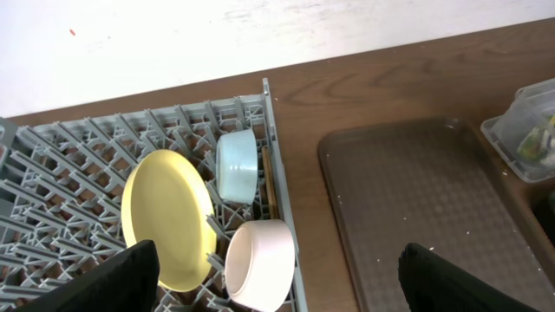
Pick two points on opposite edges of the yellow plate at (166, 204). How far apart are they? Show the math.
Real size ≈ 17.9 cm
Edges: (161, 150), (174, 289)
Size in pixels = sqrt((174 - 161)^2 + (289 - 150)^2) = 140 px
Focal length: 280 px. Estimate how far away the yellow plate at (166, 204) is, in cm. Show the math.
Depth = focal length * real size / size in pixels = 280 * 17.9 / 140 = 35.8 cm
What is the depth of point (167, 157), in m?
0.397
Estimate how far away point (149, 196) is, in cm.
35.7
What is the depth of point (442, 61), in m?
0.646
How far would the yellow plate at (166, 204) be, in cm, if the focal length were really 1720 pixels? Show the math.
Depth = focal length * real size / size in pixels = 1720 * 17.9 / 140 = 219.9 cm
